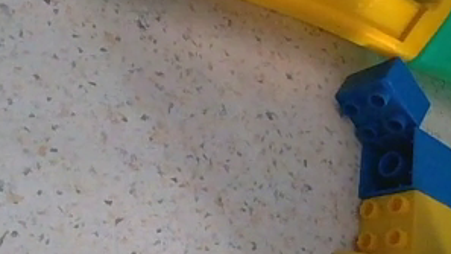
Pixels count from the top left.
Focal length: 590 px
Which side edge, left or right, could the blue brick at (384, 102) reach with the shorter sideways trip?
Right.

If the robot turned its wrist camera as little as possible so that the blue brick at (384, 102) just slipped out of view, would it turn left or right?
Left.

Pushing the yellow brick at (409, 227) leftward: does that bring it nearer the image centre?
Yes.

